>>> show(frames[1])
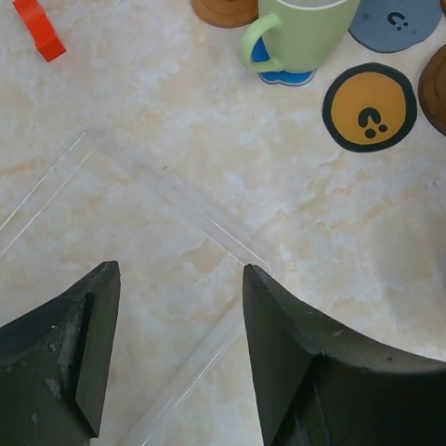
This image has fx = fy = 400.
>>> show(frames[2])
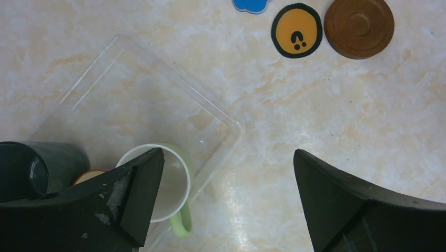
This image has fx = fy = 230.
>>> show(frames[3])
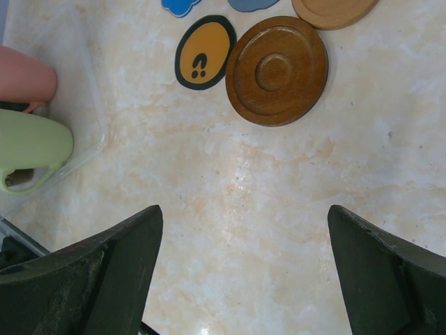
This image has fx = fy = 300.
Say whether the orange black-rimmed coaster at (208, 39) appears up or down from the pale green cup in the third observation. up
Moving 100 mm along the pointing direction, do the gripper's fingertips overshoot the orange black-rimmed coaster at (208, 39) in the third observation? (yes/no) no
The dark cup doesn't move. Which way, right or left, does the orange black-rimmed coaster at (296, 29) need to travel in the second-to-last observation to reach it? left
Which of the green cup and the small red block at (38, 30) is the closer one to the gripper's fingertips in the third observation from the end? the green cup
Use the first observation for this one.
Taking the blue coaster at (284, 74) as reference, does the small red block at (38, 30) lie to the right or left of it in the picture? left
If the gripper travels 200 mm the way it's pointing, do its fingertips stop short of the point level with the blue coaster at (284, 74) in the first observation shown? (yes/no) yes
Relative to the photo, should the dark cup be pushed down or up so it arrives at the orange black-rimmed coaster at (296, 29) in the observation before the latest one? up
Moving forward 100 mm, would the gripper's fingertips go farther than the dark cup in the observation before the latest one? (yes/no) yes
